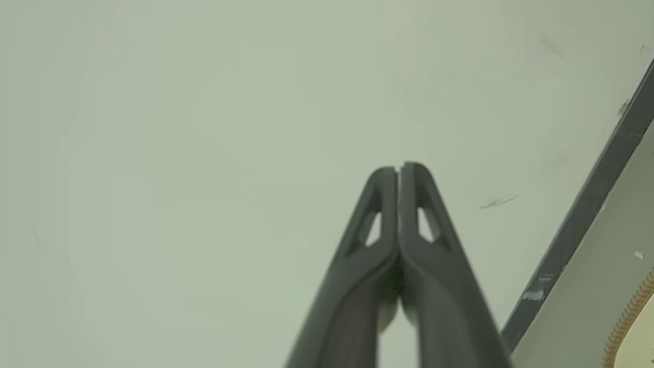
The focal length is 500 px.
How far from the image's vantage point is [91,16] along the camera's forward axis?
0.537 meters

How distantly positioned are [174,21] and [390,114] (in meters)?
0.272

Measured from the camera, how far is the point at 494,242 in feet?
2.630

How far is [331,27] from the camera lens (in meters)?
0.552

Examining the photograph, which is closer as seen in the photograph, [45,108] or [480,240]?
[45,108]

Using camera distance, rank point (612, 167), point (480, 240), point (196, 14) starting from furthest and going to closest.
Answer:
point (480, 240), point (612, 167), point (196, 14)

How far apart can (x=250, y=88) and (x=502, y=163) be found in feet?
1.177

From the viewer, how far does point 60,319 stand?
0.884 meters

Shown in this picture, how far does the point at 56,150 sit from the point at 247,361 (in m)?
0.554

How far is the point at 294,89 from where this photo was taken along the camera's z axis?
0.606m

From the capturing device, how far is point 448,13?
53.8 cm

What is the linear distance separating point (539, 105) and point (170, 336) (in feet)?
2.422

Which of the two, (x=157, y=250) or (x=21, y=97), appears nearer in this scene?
(x=21, y=97)

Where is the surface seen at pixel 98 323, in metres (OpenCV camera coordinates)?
(-0.384, 0.238, 0.899)

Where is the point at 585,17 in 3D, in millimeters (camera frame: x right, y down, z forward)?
(298, -190, 539)

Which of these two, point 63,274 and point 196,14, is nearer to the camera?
point 196,14

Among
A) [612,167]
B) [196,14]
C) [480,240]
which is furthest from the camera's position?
[480,240]

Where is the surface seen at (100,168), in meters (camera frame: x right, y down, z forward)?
(-0.289, -0.020, 0.677)

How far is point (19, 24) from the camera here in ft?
1.768

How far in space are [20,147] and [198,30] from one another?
279mm

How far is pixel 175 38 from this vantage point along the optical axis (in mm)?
559

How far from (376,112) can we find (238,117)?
17.2 centimetres

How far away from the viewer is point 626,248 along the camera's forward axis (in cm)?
67.0
